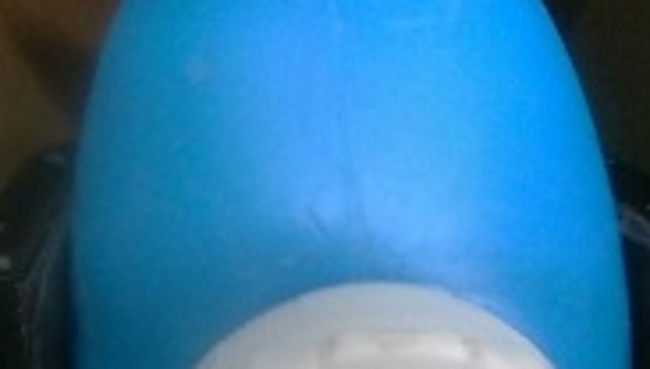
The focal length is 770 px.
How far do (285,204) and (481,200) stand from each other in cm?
1.7

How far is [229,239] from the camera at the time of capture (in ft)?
0.224

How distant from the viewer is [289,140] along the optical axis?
6.8 cm

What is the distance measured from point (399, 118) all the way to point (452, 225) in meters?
0.010

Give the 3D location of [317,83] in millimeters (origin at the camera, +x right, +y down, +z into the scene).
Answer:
(-1, -9, 69)

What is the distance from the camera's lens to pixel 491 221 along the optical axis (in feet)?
0.231

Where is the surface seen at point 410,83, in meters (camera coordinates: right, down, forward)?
(0.007, -0.009, 0.070)

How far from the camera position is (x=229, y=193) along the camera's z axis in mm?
68

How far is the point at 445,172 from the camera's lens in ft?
0.228

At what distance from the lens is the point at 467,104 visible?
7.1cm

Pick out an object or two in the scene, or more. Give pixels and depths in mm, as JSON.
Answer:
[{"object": "blue bottle", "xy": [342, 125], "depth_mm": 68}]

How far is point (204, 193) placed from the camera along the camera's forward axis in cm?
6.9

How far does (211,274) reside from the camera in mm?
68
